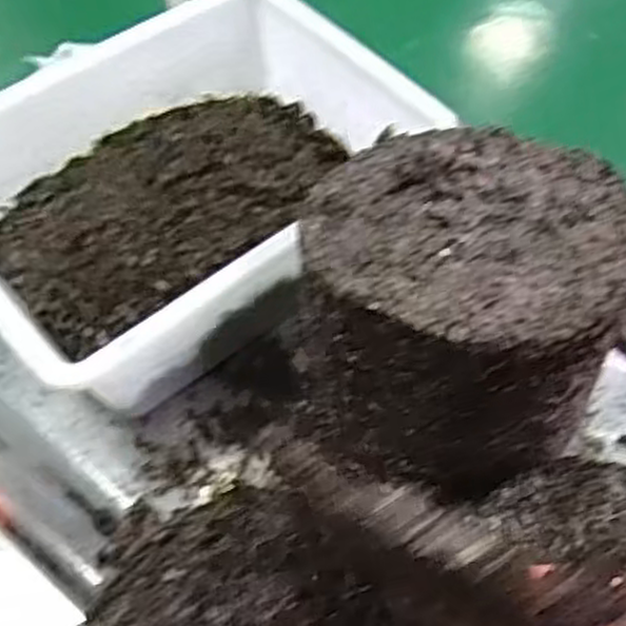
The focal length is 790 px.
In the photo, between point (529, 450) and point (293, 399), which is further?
point (293, 399)

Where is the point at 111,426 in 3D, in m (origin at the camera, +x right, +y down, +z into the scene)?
(-0.151, 0.088, 0.625)

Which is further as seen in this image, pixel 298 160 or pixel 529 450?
pixel 298 160

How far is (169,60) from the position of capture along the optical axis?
779 millimetres

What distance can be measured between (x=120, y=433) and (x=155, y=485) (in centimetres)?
5.2

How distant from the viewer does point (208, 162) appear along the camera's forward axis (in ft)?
2.213

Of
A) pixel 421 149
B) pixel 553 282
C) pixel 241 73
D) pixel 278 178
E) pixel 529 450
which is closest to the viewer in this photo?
pixel 553 282

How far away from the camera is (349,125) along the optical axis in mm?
740

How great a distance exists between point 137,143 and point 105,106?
7.2 cm

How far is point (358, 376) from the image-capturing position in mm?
496

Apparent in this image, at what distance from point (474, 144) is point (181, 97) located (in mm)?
337

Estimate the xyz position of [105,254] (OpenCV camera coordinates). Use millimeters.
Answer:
(-150, -40, 628)

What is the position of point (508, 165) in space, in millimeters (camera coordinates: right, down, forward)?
(131, -97, 528)

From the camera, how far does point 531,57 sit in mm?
2528

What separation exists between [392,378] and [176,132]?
13.49 inches

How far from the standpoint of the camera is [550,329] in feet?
1.375

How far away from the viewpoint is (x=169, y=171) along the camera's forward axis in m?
0.674

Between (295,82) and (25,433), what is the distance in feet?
1.311

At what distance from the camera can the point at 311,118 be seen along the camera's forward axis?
0.781 metres

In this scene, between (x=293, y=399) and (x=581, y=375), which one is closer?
(x=581, y=375)

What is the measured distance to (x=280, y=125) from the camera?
754 mm

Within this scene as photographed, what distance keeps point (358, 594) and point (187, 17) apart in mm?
579

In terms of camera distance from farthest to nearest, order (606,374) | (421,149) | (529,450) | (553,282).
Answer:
1. (606,374)
2. (421,149)
3. (529,450)
4. (553,282)
